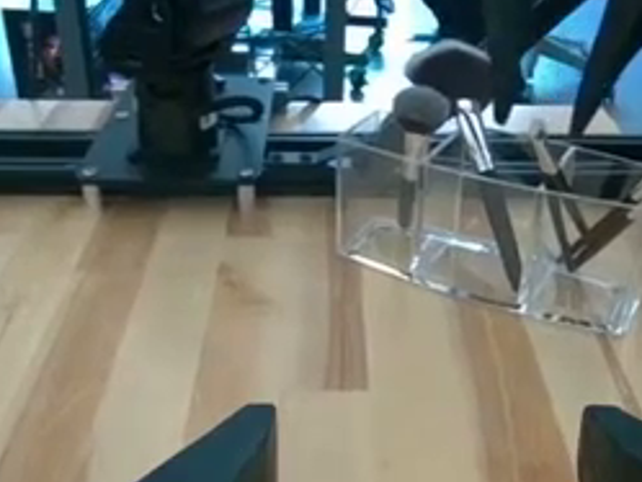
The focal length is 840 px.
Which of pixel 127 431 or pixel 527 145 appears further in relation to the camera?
pixel 527 145

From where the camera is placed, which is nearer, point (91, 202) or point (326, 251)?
point (326, 251)

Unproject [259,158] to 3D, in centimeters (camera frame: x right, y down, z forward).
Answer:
(-4.3, -5.8, 60.3)

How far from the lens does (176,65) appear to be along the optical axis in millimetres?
569

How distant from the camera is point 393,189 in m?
0.505

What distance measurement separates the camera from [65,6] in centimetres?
193.8

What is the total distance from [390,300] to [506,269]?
0.071m

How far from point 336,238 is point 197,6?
0.171 meters

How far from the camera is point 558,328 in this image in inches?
18.33

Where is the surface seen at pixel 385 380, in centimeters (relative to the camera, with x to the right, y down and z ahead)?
(3.4, 7.2, 42.6)

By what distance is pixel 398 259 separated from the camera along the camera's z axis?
52.3cm

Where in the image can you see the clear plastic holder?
(421, 243)

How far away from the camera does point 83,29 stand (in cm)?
197.2

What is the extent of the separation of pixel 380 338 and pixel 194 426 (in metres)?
0.116

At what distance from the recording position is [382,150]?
19.75 inches

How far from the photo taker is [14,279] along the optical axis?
0.513m

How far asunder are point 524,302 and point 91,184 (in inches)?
12.08

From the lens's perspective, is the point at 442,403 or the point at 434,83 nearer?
the point at 442,403
